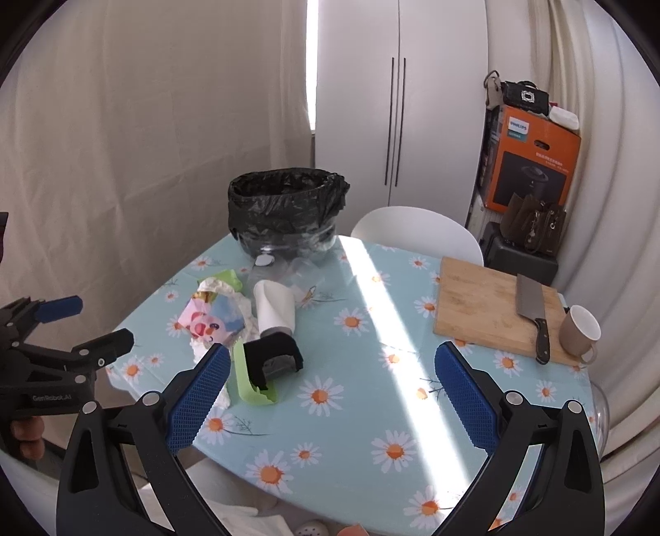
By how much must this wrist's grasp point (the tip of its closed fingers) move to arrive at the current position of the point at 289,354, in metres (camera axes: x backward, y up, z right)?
(-0.200, -0.073, -0.055)

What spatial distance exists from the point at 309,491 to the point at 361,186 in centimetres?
153.8

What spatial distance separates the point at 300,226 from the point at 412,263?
11.49 inches

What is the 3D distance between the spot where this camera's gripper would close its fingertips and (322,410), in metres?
0.237

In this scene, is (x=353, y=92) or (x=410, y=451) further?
(x=353, y=92)

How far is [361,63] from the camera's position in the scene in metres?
1.046

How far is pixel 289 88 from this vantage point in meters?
1.037

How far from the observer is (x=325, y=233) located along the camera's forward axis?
526 mm

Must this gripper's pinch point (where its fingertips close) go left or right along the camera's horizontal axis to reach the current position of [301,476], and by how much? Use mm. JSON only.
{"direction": "left", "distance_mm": 34}

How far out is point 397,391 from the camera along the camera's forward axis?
33.4 cm

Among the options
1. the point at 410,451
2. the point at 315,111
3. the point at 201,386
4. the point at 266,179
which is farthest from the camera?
the point at 315,111

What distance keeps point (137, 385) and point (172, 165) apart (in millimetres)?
653

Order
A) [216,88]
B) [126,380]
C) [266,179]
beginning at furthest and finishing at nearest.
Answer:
1. [216,88]
2. [266,179]
3. [126,380]

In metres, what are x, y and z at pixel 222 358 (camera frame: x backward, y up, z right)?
(-0.102, -0.038, -0.047)

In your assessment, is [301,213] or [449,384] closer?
[449,384]

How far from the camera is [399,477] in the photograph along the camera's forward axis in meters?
0.230

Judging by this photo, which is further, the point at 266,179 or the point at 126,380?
the point at 266,179

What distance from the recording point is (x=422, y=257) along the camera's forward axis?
0.615m

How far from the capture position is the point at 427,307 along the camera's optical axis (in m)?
0.472

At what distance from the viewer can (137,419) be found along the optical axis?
51 millimetres

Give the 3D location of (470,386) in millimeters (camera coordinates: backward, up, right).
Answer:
(-75, -41, 51)

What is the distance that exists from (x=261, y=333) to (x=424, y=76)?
4.683 feet

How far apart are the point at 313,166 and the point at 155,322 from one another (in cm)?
141.4

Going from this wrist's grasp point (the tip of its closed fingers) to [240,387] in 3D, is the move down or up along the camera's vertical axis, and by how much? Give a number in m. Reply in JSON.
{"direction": "down", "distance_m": 0.109}

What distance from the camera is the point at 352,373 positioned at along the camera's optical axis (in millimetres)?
361

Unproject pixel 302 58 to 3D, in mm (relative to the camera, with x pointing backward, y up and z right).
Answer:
(-1022, 1192, -149)

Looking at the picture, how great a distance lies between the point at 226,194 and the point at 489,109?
1358 mm
